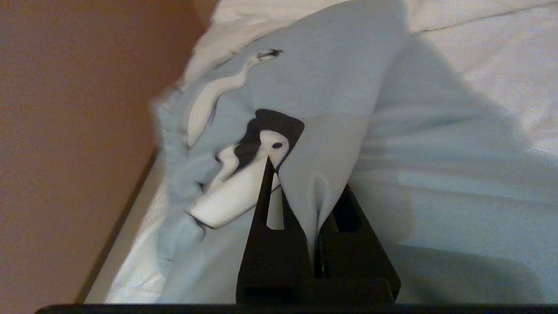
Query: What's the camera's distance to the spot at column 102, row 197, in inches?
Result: 53.8 in
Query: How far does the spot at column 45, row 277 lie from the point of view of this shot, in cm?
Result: 113.3 cm
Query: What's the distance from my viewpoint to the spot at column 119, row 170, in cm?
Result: 146.3 cm
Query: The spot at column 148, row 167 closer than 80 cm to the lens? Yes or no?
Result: no
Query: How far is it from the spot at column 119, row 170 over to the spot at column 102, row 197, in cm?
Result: 16.3 cm
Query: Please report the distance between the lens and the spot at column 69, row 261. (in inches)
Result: 47.9 in
